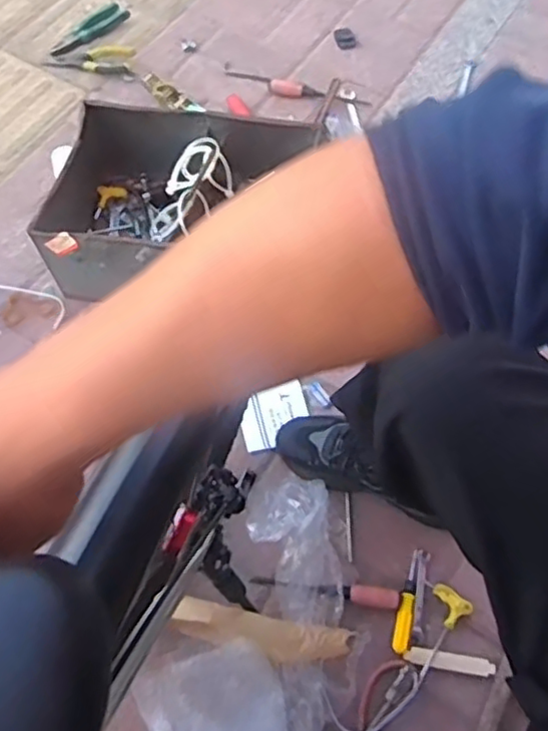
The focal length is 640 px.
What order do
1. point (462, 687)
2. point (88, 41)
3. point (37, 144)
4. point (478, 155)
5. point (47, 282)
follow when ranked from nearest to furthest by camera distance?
point (478, 155), point (462, 687), point (47, 282), point (37, 144), point (88, 41)

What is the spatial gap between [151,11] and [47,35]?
22.2 cm

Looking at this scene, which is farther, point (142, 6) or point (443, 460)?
point (142, 6)

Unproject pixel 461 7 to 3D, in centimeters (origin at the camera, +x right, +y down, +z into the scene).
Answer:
(39.4, -75.1, 133.7)

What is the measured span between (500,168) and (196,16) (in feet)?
4.439

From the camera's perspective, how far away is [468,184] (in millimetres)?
209

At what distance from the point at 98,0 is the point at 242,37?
1.055 ft

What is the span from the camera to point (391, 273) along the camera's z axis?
230mm

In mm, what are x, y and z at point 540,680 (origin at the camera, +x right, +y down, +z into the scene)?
(197, 232, 469)

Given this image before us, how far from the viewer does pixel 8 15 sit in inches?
52.30

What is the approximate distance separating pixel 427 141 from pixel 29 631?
8.25 inches

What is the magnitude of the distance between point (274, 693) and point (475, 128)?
0.707 metres

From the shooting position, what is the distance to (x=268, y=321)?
0.242 m

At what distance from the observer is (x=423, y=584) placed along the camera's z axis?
859 mm

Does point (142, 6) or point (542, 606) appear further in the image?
point (142, 6)

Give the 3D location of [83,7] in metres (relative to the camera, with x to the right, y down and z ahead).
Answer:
(-0.399, -0.751, 1.346)

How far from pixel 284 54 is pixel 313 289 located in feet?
4.075

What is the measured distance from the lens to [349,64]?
1312 millimetres

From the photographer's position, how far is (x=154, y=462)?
1.488 ft

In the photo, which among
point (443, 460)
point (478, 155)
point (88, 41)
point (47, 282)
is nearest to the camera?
point (478, 155)

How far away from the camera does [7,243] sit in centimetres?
110.0

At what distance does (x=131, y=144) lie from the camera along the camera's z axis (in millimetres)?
1055
